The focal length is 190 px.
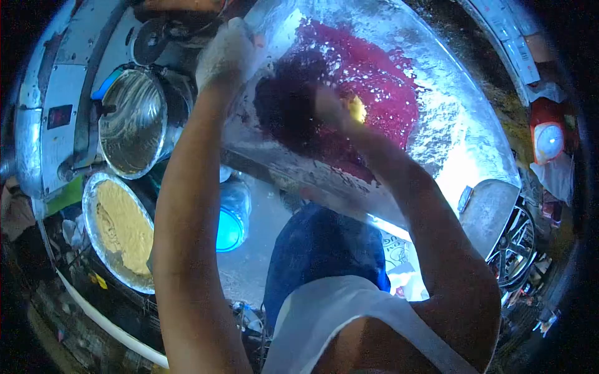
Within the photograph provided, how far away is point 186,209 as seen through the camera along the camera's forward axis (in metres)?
0.183

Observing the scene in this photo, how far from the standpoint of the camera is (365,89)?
0.490 metres

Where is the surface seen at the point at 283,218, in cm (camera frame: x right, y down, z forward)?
(-5.3, 18.8, 126.5)

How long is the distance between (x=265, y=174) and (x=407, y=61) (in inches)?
20.38

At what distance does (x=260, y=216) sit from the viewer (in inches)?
49.09

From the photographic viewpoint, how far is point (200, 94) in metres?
0.220

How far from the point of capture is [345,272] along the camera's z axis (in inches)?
17.81

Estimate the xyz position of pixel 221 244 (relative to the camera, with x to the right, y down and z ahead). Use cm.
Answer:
(-37.1, 28.6, 94.0)

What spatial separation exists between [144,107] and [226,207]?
62.9cm

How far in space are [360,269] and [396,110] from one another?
492 mm

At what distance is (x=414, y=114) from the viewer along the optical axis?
0.502m

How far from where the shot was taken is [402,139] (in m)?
0.537

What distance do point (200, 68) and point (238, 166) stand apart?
0.573 ft

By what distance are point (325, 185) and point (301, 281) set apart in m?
0.275

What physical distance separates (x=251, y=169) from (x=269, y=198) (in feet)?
2.924

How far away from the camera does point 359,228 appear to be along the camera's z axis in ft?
1.901

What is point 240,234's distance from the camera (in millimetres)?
951

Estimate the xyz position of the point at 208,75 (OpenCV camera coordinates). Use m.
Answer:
(-0.116, -0.162, 0.216)
